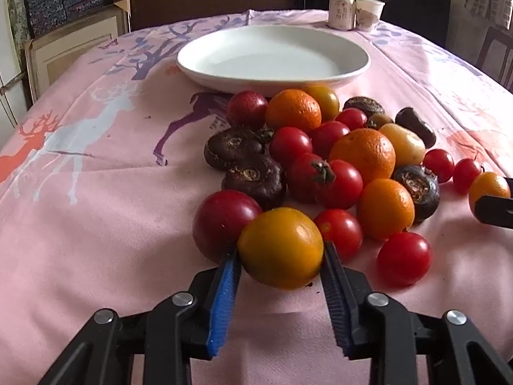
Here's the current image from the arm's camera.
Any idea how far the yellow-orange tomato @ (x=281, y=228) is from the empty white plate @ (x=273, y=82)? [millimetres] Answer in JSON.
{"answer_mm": 174}
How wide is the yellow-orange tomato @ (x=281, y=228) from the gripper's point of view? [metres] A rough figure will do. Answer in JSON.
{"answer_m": 0.04}
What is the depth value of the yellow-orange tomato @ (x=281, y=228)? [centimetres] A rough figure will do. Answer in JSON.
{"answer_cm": 10}
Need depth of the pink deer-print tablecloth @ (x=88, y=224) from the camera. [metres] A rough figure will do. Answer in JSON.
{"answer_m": 0.16}
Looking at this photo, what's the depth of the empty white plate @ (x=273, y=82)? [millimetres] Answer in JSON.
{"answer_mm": 237}
